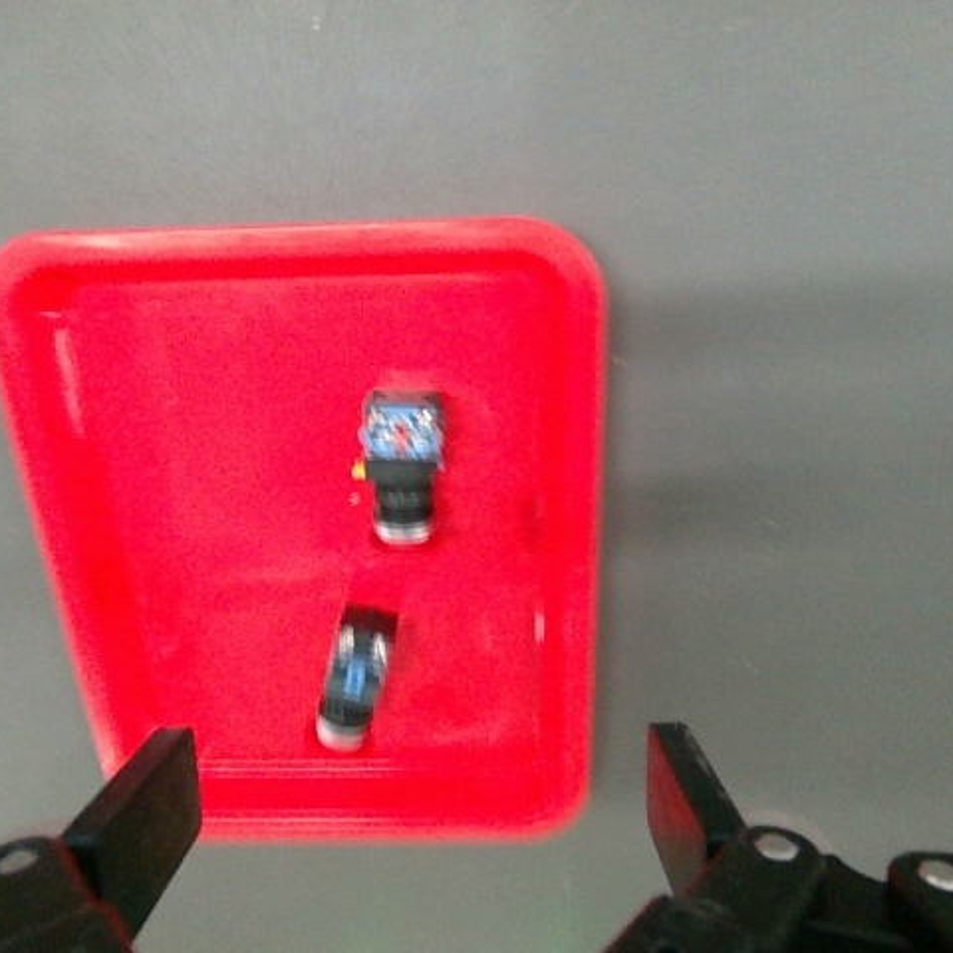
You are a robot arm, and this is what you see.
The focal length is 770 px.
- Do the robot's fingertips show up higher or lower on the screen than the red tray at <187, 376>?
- Lower.
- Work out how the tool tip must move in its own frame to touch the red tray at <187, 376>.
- 4.8 in to the left / 3.7 in up / 7.7 in forward.
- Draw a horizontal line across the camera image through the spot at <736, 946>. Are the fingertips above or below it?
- Above.
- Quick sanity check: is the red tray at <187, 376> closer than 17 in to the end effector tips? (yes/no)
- Yes.
